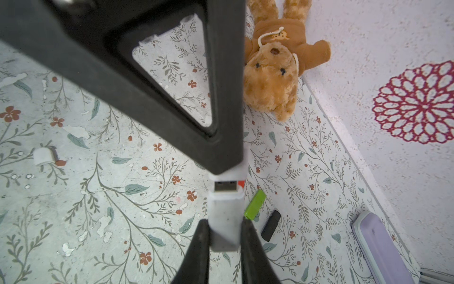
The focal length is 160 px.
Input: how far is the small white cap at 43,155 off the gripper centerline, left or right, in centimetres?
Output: Left by 23.1 cm.
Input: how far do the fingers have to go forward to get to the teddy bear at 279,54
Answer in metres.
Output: 0.259 m.
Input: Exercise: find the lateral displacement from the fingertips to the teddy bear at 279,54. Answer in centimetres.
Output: Right by 9.6 cm.
